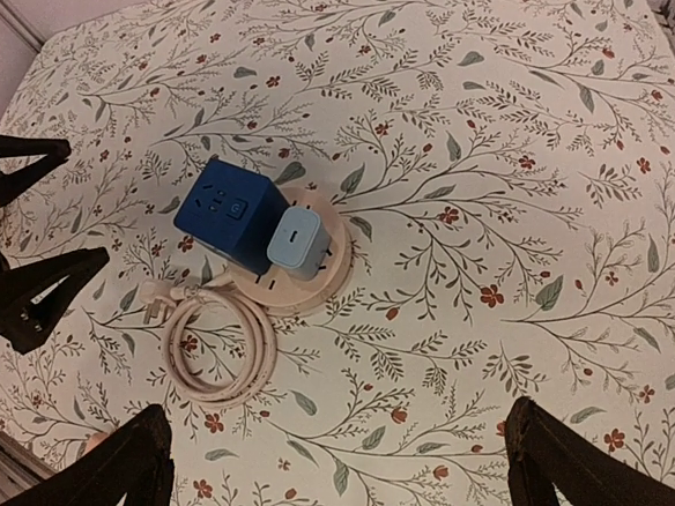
(1) how far to the plug at x=299, y=243 from the fingertips
Answer in meters. Tell me briefly.
Solution: roughly 0.174 metres
